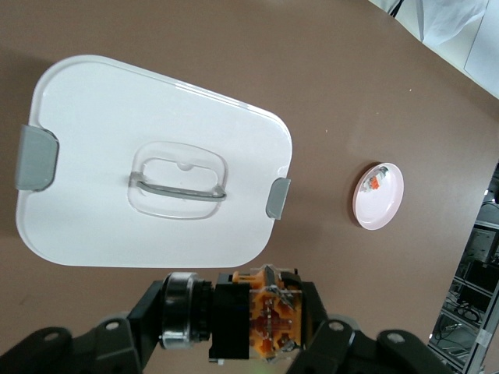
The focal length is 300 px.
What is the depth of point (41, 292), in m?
0.48
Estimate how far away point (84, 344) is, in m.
0.11
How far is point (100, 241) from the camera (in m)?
0.35
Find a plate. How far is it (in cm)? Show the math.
Pixel: (378, 194)
Opposite edges: (363, 226), (393, 164)
Span in the image = sqrt((393 - 363)^2 + (226 - 164)^2) = 69 px
Physical span ≈ 17.9 cm
Depth = focal length * physical span / span in the image = 300 * 17.9 / 69 = 77.8 cm
